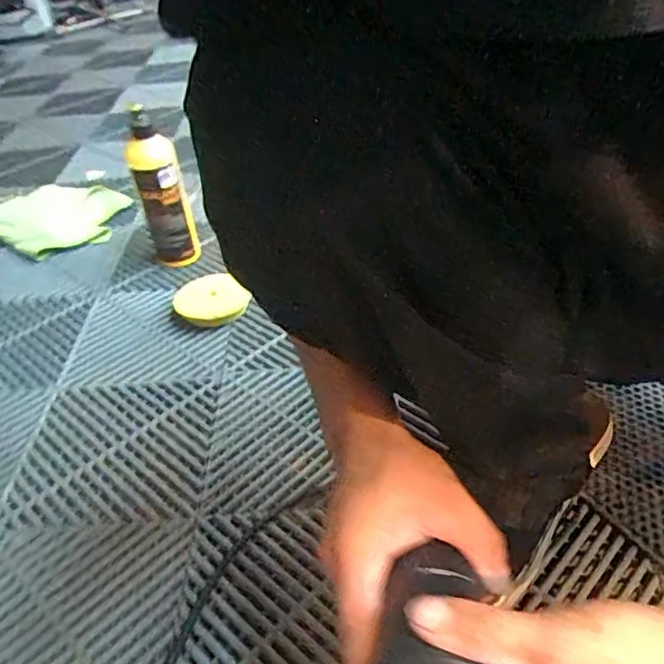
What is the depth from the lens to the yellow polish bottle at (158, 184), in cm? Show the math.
Opposite edges: (134, 104), (186, 265)
True span across the view ≈ 23.6 cm
Span in the image = √((186 − 134)² + (265 − 104)²) = 169 px
Focal length ≈ 580 px
Distance from the camera = focal length × true span ÷ span in the image = 580 × 23.6 ÷ 169 = 81.0 cm
